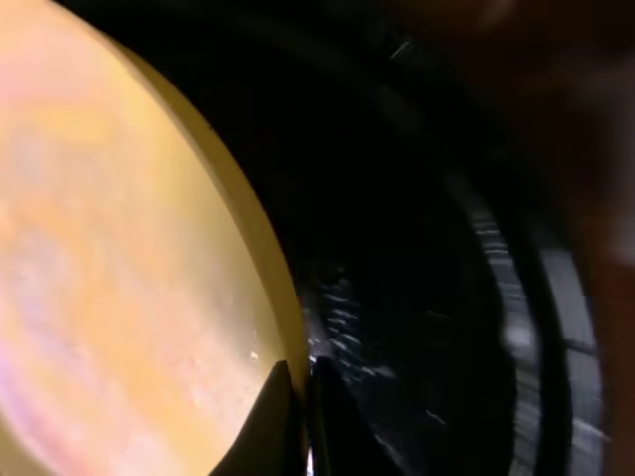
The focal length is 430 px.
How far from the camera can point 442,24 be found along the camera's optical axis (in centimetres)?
15.5

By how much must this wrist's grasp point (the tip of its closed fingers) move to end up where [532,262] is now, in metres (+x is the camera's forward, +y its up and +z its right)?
(0.070, 0.025, 0.086)

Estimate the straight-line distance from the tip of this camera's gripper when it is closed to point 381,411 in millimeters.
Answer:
96

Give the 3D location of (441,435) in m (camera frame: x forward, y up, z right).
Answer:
(0.177, -0.080, 0.050)

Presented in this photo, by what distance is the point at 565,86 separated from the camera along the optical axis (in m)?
0.156

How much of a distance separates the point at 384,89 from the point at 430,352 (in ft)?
0.337

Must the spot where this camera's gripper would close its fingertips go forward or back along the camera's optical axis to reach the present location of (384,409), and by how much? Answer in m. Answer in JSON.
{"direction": "forward", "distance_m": 0.082}

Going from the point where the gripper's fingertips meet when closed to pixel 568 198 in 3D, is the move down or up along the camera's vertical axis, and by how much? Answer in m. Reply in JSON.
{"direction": "up", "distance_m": 0.049}

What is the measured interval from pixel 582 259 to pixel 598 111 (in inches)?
2.10

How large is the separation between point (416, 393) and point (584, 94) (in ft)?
0.417

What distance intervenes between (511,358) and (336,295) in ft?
0.236

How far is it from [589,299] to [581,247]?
20mm

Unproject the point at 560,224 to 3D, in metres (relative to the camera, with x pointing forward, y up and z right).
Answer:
(0.163, 0.005, 0.089)

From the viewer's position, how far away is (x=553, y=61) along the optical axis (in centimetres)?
15.5

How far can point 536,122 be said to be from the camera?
0.158m

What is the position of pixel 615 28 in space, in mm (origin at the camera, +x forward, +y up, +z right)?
(153, 72, 102)

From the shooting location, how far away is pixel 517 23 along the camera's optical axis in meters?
0.154

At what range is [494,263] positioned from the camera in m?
0.166

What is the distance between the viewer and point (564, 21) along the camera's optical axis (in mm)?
153

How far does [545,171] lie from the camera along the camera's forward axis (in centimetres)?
16.0

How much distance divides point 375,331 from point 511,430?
0.067 m

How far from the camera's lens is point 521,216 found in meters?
0.163
